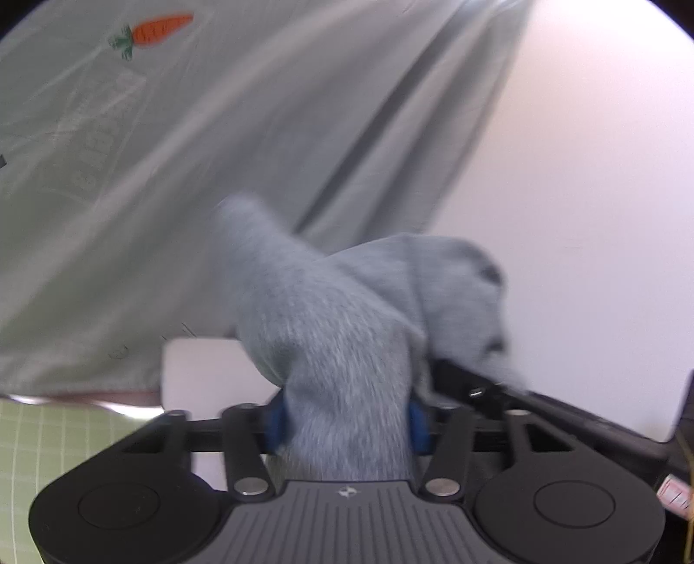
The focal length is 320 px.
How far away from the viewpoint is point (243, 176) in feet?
1.153

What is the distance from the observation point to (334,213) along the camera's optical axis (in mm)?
439

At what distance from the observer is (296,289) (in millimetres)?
131

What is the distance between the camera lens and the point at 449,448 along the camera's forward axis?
7.7 cm

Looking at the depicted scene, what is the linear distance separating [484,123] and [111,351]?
0.601 meters

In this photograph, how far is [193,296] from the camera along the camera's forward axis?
1.298ft

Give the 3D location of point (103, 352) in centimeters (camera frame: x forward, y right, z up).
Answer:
(36.6, -35.0, -6.0)

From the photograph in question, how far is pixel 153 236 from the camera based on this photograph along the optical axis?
34.0 centimetres

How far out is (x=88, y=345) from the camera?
1.147 feet

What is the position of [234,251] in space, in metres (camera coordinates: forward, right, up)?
(0.146, -0.053, 0.028)

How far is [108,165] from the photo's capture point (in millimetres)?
253

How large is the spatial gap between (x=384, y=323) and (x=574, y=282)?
0.247 metres

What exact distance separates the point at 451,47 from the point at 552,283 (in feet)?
1.214

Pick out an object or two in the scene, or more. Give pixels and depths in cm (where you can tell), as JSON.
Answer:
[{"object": "green gridded mat", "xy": [65, 434]}, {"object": "grey knit garment", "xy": [342, 329], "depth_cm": 12.4}, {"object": "pale grey-green sheet", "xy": [182, 182], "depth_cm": 31.7}]

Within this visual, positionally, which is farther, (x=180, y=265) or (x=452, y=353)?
(x=180, y=265)

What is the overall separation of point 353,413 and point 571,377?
0.847ft

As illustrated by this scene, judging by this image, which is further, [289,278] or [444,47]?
[444,47]

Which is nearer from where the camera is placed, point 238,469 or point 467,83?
point 238,469
